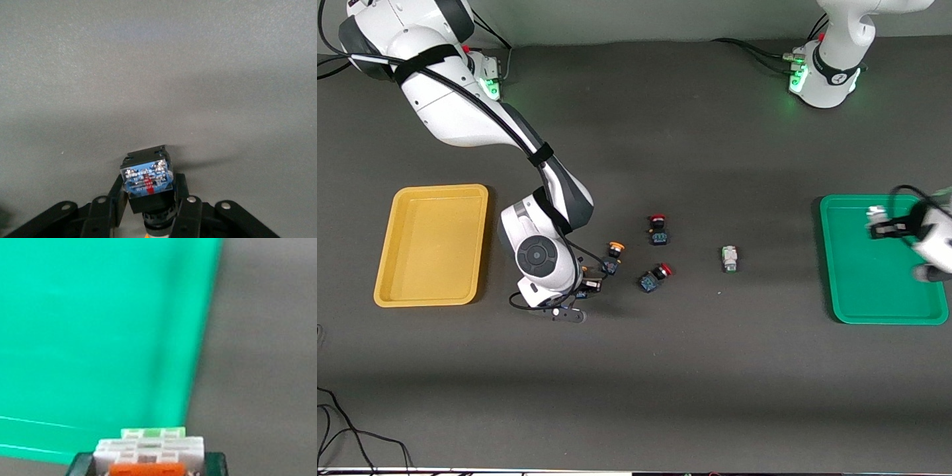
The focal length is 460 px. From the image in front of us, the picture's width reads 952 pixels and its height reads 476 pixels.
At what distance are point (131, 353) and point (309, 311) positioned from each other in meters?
0.168

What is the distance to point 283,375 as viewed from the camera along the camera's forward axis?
1.438ft

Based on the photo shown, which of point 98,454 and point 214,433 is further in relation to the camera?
point 214,433

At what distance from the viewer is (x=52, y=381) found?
1.457 feet

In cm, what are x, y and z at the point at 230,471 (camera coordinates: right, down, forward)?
(7.7, 12.2, 48.9)

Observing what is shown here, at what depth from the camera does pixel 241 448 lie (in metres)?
0.476

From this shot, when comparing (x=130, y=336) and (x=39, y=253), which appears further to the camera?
(x=130, y=336)

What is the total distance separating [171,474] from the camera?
0.471 ft

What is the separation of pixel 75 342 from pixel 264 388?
18.7cm

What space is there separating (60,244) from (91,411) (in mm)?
166

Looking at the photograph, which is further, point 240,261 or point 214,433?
point 214,433

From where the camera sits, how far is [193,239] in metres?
0.365

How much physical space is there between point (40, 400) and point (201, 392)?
157 millimetres

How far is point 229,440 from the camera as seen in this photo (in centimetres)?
47.1

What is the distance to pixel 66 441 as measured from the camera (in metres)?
0.457

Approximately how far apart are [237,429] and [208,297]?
0.157 metres

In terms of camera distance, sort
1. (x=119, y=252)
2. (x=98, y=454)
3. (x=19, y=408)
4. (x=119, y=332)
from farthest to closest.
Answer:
(x=19, y=408) → (x=119, y=332) → (x=119, y=252) → (x=98, y=454)

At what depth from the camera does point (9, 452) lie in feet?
1.473

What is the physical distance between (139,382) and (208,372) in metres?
0.067

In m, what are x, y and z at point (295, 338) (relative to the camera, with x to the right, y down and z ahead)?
(0.128, -0.018, 0.421)

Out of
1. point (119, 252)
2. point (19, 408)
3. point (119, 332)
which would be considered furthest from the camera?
point (19, 408)

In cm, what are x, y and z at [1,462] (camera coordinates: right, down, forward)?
(-16.3, 10.9, 48.9)

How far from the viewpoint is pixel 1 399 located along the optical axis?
45.4cm
